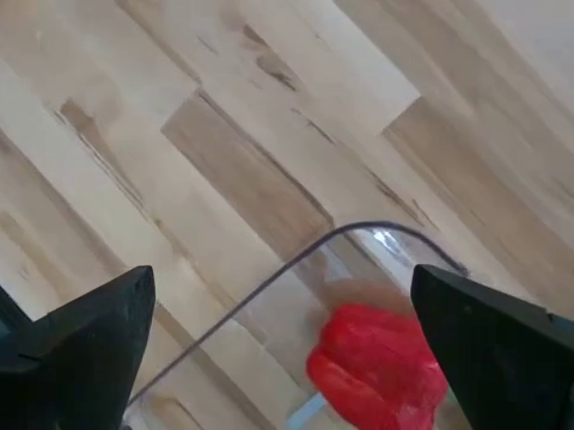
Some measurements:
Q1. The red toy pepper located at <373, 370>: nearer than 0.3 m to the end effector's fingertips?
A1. yes

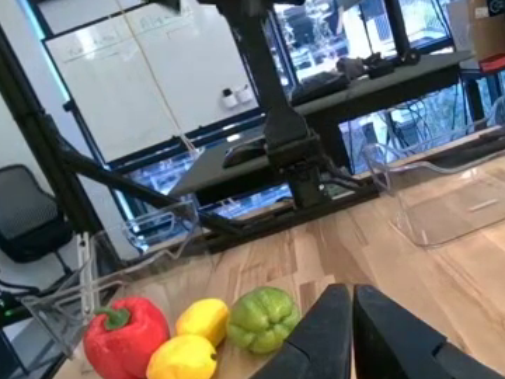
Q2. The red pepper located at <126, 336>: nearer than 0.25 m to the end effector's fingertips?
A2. no

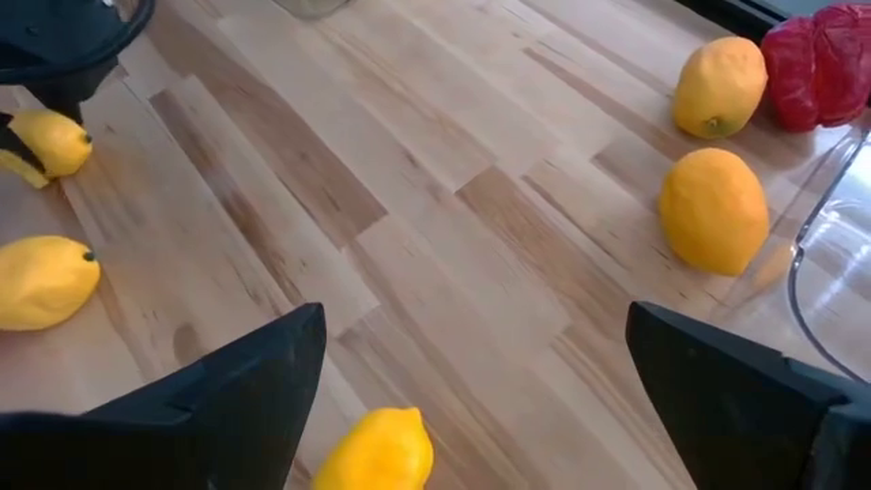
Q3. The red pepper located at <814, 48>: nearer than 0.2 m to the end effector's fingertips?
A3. no

